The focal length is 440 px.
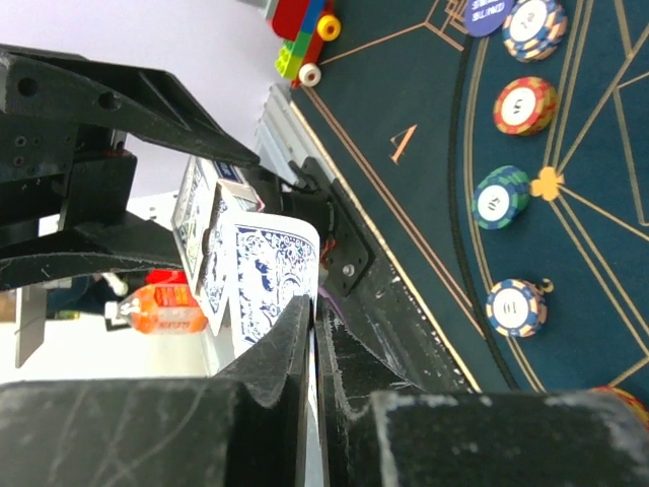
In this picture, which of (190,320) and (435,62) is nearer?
(435,62)

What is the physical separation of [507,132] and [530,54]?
56mm

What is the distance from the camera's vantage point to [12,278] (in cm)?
21.3

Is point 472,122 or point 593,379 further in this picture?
point 472,122

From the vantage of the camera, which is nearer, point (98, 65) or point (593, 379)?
point (98, 65)

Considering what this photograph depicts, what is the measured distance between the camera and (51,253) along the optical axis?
0.222 metres

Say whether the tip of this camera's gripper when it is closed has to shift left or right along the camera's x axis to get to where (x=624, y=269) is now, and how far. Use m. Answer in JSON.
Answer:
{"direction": "right", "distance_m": 0.187}

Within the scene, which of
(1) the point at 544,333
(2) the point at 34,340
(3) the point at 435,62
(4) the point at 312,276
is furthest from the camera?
(2) the point at 34,340

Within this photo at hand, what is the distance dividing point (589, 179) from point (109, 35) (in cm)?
60.7

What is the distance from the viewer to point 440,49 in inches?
16.21

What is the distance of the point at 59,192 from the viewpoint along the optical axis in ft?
0.739

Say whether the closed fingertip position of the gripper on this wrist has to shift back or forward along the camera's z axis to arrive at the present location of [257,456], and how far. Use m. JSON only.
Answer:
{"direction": "back", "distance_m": 0.105}

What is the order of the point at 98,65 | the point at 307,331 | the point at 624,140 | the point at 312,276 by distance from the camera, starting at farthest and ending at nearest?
the point at 624,140 → the point at 98,65 → the point at 312,276 → the point at 307,331

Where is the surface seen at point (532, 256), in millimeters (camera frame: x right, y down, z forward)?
(150, 9, 319)

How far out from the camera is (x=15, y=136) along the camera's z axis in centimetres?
19.2

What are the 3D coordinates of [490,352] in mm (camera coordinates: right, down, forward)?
(131, 86, 349)

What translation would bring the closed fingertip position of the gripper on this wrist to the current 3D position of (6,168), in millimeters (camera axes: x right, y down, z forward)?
(-139, -62, 48)

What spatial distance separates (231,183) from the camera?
0.207 metres

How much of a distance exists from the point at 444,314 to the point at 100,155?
11.69 inches

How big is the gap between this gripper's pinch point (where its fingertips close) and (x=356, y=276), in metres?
0.350

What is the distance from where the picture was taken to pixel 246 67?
69.0 cm

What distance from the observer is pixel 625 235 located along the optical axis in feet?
0.880

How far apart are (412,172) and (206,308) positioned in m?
0.286

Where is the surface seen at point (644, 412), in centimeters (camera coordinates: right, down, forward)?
(18.3, 9.7, 25.1)

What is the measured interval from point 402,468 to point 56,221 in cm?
26.1

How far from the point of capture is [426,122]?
423mm
